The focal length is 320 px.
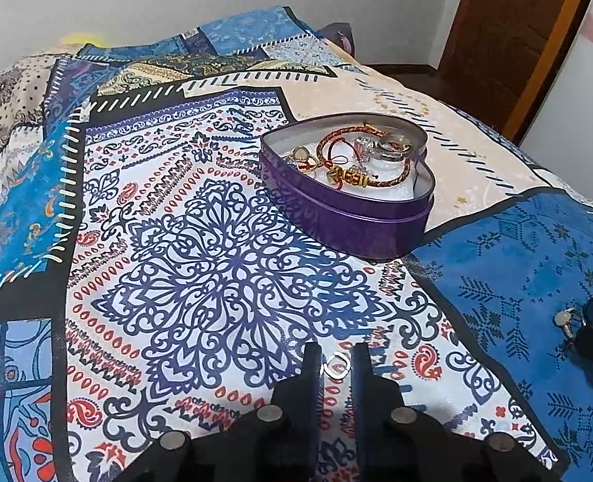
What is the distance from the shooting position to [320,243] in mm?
158

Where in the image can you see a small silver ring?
(338,366)

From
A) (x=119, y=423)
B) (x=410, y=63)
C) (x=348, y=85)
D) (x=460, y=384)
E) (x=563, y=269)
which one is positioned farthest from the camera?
(x=410, y=63)

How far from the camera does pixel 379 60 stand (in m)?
1.69

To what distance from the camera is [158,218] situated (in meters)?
0.17

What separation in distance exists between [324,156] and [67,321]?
15.5 cm

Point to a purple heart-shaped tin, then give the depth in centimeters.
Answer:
[364,220], 13.6 centimeters

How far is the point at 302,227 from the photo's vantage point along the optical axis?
16.2 centimetres

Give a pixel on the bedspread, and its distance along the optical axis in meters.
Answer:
[183, 277], 0.142 meters

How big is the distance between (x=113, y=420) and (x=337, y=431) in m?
0.08

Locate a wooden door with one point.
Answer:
[519, 19]

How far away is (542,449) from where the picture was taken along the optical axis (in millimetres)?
75

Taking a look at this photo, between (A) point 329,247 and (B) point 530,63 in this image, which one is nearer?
(A) point 329,247

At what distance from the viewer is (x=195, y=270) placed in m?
0.14

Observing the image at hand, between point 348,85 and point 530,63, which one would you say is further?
point 530,63

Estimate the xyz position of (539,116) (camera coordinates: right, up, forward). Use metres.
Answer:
(0.853, 0.488, 0.840)

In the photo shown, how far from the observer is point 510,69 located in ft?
4.16

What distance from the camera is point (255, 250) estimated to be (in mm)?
155

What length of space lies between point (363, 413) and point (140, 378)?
0.266ft

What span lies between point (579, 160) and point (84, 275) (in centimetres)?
125.6

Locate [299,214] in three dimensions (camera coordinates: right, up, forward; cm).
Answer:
(0.1, 1.3, 15.9)
